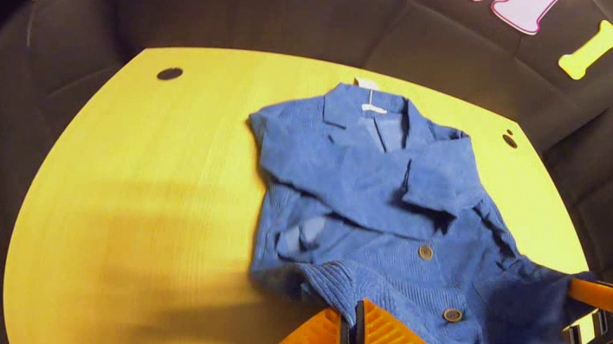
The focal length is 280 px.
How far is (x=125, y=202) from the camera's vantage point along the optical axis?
1.029 ft

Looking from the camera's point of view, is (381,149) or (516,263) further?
(381,149)

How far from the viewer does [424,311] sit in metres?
0.262

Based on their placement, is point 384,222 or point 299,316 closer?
point 299,316

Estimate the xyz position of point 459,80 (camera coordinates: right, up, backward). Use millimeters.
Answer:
(397, 301, -637)

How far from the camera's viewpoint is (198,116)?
0.449 meters

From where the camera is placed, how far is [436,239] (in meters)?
0.339

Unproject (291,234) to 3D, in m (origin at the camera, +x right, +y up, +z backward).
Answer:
(-0.018, -0.079, -0.305)

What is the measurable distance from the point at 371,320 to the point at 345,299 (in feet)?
0.074

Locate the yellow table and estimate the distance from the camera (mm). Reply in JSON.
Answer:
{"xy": [142, 222], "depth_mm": 300}

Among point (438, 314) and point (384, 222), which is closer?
point (438, 314)

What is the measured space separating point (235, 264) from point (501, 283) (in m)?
0.368

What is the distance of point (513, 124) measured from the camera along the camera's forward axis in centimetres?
71.7

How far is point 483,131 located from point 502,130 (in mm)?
121

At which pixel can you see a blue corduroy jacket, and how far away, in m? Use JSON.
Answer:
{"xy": [385, 222], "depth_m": 0.338}

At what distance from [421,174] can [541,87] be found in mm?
600

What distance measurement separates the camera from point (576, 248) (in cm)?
40.0

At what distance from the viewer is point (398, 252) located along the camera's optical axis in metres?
0.318

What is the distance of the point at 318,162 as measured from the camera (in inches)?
14.46
